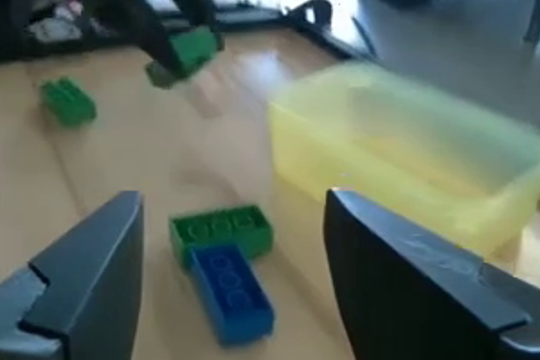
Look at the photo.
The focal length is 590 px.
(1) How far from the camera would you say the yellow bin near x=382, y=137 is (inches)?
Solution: 20.6 in
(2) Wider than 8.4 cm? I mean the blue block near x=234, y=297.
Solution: no
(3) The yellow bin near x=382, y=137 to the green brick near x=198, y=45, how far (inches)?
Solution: 8.5 in
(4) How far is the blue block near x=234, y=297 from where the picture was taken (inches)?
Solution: 13.2 in
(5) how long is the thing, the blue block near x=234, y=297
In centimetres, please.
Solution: 6.4 cm
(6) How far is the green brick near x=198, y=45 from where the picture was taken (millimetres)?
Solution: 402 mm
